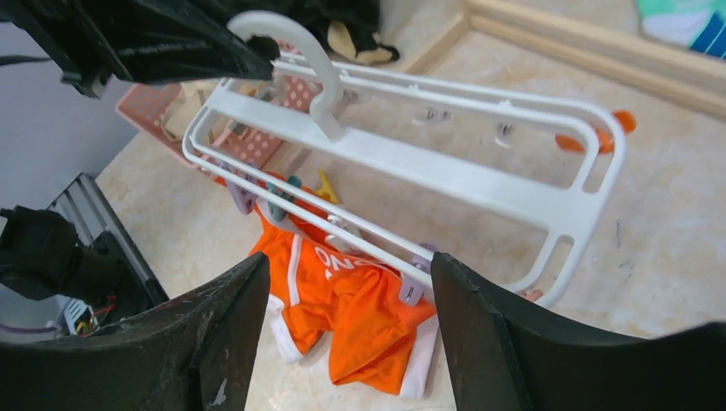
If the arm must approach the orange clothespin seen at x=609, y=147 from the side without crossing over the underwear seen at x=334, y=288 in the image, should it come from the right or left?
right

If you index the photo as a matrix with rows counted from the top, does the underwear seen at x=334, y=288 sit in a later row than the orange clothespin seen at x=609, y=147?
yes

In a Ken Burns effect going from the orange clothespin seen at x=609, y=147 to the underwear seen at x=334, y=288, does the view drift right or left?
left

